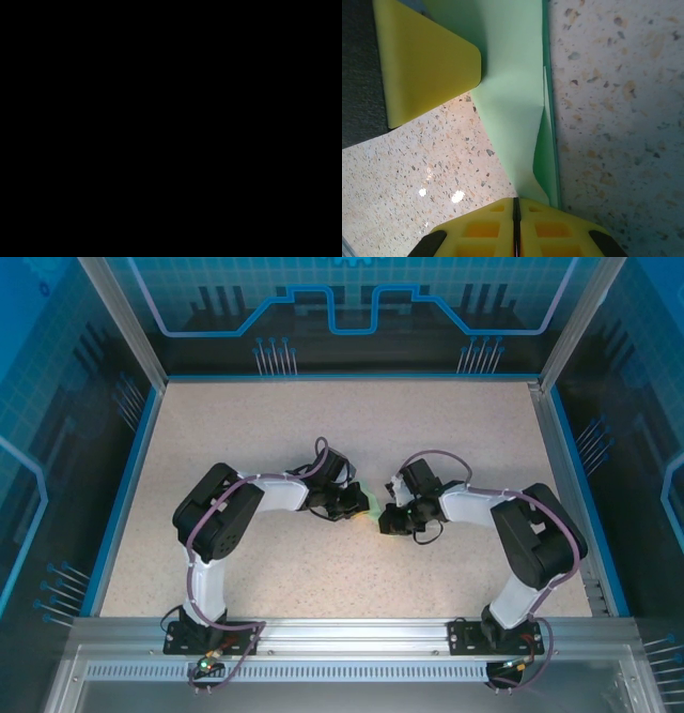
Q: How far must I translate sideways so my jaws align with the paper at (508, 80)? Roughly is fine.
A: Left 4 millimetres
Q: Along the approach vector, what's the offset from the TCP to the paper at (508, 80)? Roughly is fine.
A: 14 millimetres
